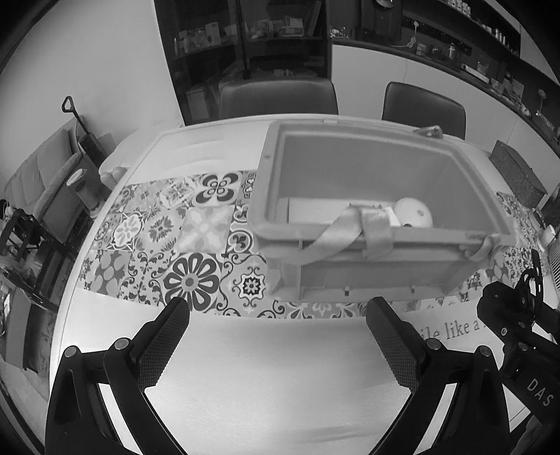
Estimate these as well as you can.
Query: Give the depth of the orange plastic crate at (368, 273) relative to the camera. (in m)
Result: 0.214
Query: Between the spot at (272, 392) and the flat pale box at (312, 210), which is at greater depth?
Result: flat pale box at (312, 210)
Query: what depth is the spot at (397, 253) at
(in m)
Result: 0.161
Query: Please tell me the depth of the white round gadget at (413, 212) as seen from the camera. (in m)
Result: 0.278
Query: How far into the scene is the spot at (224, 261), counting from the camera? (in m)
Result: 0.306
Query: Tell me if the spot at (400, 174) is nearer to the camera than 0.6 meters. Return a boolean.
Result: True
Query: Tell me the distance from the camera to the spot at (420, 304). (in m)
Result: 0.242
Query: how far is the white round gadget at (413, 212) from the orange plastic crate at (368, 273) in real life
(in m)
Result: 0.149
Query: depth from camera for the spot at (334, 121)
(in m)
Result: 0.249
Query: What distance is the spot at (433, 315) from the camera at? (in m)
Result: 0.229
